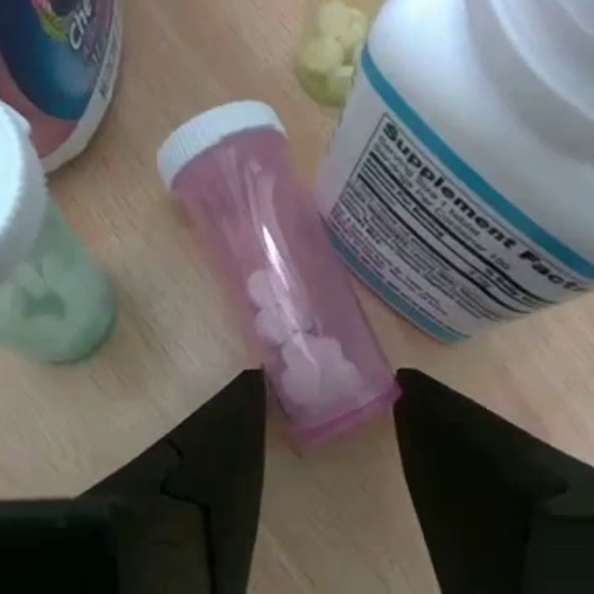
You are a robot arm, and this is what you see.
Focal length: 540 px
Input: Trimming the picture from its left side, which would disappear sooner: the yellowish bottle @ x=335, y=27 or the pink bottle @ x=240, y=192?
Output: The pink bottle
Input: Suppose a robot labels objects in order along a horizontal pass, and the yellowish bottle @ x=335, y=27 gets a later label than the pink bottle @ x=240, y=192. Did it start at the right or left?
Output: Left
